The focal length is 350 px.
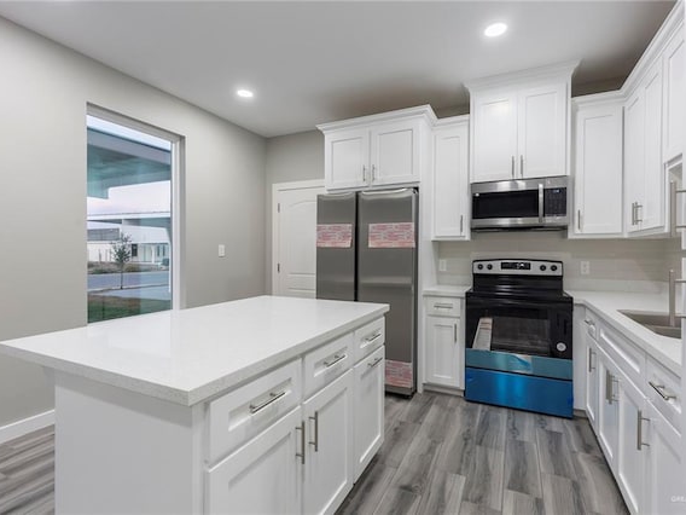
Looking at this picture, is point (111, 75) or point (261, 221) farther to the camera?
point (261, 221)

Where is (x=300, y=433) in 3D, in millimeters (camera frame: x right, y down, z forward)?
(-153, 635, 1252)

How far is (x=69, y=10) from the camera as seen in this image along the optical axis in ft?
7.17

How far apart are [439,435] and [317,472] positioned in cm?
127

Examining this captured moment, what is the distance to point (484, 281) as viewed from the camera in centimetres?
302

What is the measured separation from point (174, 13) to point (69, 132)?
120 cm

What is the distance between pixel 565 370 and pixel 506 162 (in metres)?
1.68

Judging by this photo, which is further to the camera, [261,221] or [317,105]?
[261,221]

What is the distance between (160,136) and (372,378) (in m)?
3.01

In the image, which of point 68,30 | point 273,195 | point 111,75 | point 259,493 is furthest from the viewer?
point 273,195

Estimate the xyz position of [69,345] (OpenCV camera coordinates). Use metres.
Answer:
(-0.90, 0.29, 1.17)

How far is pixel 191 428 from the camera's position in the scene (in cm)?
85

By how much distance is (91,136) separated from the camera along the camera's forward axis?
285cm

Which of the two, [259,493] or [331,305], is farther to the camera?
[331,305]

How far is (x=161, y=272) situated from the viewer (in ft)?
11.4

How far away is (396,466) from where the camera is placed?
2000 millimetres

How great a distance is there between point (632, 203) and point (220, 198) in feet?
12.3

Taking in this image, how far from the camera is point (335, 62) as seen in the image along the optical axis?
8.91 feet

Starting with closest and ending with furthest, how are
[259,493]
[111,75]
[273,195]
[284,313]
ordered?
1. [259,493]
2. [284,313]
3. [111,75]
4. [273,195]

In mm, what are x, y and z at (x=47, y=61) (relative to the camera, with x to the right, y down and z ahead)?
(-2059, -1372, 2482)

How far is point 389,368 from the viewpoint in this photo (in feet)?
9.86

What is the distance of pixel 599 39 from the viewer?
2.32m

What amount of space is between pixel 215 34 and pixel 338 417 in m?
2.55
